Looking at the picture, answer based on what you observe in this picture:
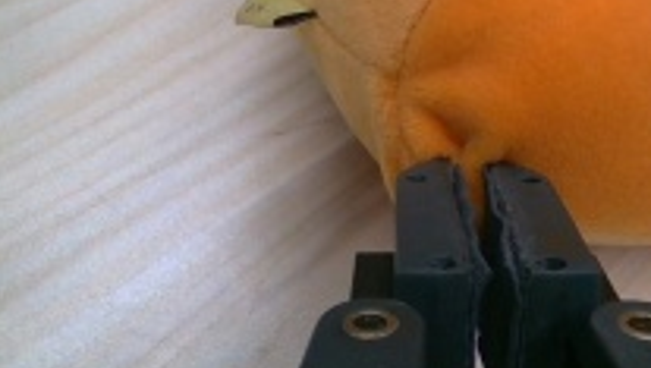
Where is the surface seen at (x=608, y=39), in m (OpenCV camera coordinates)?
(0.045, -0.023, 0.103)

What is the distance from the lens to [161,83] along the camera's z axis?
168 mm

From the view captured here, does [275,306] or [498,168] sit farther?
[275,306]

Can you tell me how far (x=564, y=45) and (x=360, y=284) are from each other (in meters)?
0.049

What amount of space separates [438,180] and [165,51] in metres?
0.102

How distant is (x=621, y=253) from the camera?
154mm

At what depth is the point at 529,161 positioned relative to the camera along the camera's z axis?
9.9 cm

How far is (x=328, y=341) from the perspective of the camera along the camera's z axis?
6.9 cm

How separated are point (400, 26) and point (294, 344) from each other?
6.7cm

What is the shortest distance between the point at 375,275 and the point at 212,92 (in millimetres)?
95

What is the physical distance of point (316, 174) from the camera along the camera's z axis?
158 millimetres

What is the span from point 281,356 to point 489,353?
0.184 ft

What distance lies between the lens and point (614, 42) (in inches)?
4.04

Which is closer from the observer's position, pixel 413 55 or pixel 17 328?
pixel 413 55

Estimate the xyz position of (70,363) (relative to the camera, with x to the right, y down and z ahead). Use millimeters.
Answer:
(-45, 32, 128)

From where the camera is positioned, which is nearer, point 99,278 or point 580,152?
point 580,152

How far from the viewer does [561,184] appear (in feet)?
0.330

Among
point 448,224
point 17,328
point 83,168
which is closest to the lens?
point 448,224

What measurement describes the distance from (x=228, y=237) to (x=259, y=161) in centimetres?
2.1

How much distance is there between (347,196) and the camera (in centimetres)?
15.5

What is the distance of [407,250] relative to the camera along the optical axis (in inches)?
3.13

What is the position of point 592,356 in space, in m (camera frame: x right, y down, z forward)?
(0.027, 0.018, 0.067)

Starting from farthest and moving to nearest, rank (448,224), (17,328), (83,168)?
1. (83,168)
2. (17,328)
3. (448,224)
